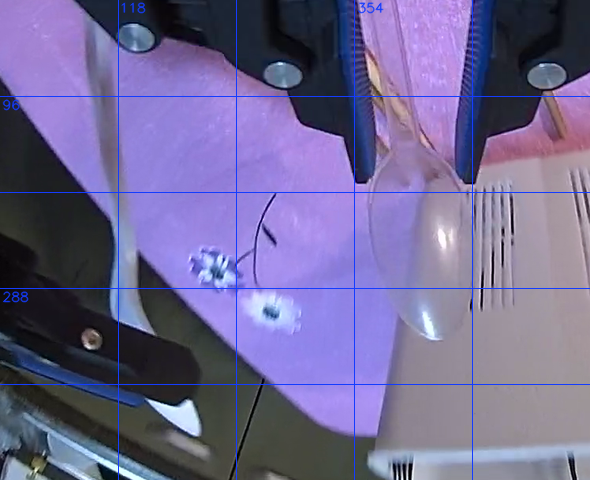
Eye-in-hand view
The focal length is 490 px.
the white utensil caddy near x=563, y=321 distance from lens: 15.6 centimeters
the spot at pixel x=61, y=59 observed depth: 29.0 centimeters
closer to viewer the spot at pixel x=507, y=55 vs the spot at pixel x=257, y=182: The spot at pixel x=507, y=55
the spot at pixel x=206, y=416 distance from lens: 81.0 centimeters
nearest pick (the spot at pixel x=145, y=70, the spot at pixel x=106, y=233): The spot at pixel x=145, y=70
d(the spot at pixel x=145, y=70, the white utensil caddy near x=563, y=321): 26.4 centimeters
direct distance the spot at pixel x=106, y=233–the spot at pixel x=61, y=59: 65.5 centimeters
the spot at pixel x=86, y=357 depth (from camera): 12.1 centimeters
